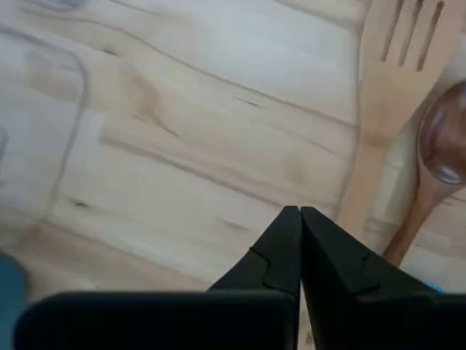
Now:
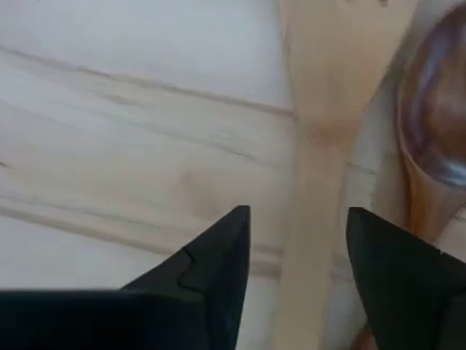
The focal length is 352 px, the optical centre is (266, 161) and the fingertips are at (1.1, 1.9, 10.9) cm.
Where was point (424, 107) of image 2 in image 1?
[434, 135]
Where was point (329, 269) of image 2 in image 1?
[364, 224]
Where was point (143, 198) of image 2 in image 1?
[261, 167]
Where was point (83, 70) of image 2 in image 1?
[236, 85]
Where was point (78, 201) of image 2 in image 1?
[220, 163]
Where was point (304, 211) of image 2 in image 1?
[354, 185]
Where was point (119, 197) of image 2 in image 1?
[246, 164]
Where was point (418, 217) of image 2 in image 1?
[421, 197]
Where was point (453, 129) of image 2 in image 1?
[449, 150]
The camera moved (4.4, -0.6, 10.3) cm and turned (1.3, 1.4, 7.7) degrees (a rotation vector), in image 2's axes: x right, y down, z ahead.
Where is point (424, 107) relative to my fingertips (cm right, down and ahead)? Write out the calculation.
Same point in image 1: (434, 135)
Lens distortion: small
Corrected for the turn = (434, 135) rotated by (-1.3, -1.4, -7.7) degrees = (419, 122)
Shift in y = 122 − 107 = 15 px
Pixels from centre = 122 − 161 = -39 px
Depth = (focal length × move down − pixels from centre × move ahead) ÷ shift = (352 × (-0.6) − (-39) × 10.3) ÷ 15 = (-211.2 − (-401.7)) ÷ 15 = 190.5 ÷ 15 = 12.7 cm
Right of the camera = (x − centre x) × depth ÷ focal length = (424 − 266) × 12.7 ÷ 352 = 5.7 cm
Down from the camera = (y − centre y) × depth ÷ focal length = (107 − 161) × 12.7 ÷ 352 = -1.9 cm
Offset = (right, down, depth) − fingertips = (5.7, -1.9, 12.7) − (1.1, 1.9, 10.9) = (4.6, -3.8, 1.8) cm
Between the fingers? no
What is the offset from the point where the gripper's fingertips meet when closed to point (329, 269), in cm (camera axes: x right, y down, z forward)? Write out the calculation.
Same point in image 1: (364, 224)
Lens distortion: small
Corrected for the turn = (364, 224) rotated by (-1.3, -1.4, -7.7) degrees = (363, 219)
Shift in y = 219 − 269 = -50 px
Pixels from centre = 219 − 161 = 58 px
Depth = (focal length × move down − pixels from centre × move ahead) ÷ shift = (352 × (-0.6) − 58 × 10.3) ÷ (-50) = (-211.2 − 597.4) ÷ (-50) = -808.6 ÷ (-50) = 16.2 cm
Right of the camera = (x − centre x) × depth ÷ focal length = (329 − 266) × 16.2 ÷ 352 = 2.9 cm
Down from the camera = (y − centre y) × depth ÷ focal length = (269 − 161) × 16.2 ÷ 352 = 5.0 cm
Offset = (right, down, depth) − fingertips = (2.9, 5.0, 16.2) − (1.1, 1.9, 10.9) = (1.8, 3.1, 5.3) cm
Between the fingers? no
